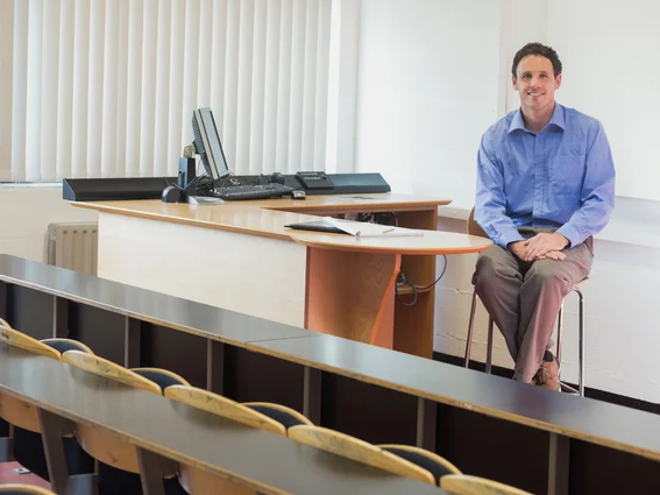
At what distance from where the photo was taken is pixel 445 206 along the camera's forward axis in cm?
560

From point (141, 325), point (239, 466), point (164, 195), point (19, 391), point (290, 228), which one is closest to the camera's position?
point (239, 466)

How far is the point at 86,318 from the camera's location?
3505mm

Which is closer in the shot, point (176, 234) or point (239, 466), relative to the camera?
point (239, 466)

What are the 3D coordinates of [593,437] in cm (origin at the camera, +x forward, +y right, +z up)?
(180, 44, -32)

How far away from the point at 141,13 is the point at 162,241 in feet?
5.58

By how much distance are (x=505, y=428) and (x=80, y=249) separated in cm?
338

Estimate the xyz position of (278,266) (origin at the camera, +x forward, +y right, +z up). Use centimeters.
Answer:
(375, -18, -7)

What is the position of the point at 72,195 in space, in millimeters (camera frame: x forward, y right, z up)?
(4556, -1098, 224)

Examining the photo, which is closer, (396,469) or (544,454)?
(396,469)

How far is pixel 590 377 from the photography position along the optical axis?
197 inches

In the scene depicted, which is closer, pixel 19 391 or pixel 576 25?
pixel 19 391

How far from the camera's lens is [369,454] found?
1.70m

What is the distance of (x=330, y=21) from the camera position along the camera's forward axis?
6.23 meters

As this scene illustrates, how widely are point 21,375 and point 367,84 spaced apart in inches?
166

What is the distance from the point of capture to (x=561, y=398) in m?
2.04

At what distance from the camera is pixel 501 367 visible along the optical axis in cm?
538

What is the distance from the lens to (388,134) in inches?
237

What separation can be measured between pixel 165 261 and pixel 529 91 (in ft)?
5.35

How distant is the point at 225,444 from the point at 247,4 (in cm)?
443

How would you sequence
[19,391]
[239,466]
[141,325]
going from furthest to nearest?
[141,325] > [19,391] > [239,466]

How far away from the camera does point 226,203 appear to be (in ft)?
15.7

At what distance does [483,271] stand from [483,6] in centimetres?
175
